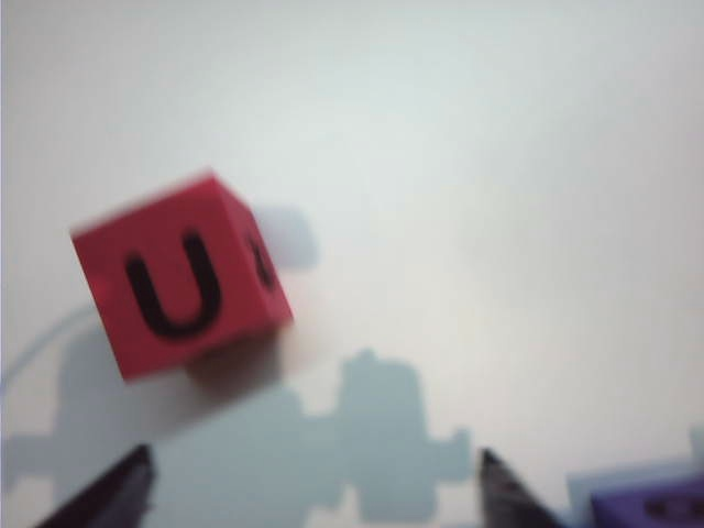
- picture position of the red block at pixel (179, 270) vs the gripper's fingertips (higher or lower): higher
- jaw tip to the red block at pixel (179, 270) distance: 8.7 cm
